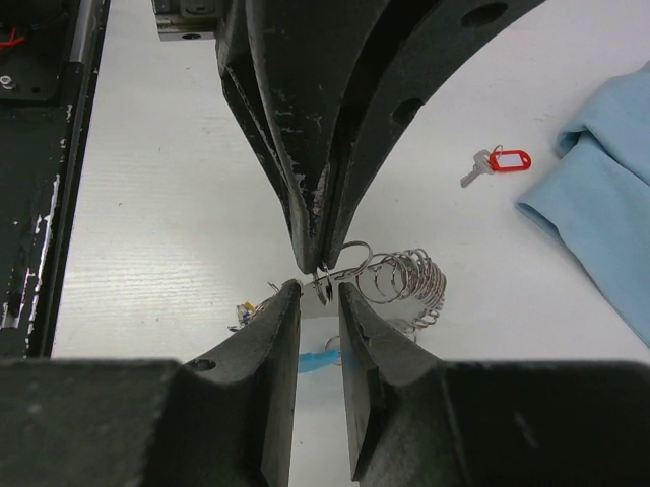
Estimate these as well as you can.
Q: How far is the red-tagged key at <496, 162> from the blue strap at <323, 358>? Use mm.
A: 255 millimetres
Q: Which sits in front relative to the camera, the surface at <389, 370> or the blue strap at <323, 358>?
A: The surface at <389, 370>
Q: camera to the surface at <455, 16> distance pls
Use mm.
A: 68 millimetres
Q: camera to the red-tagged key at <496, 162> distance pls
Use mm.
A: 389 millimetres
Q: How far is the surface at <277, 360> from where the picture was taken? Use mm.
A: 77 millimetres
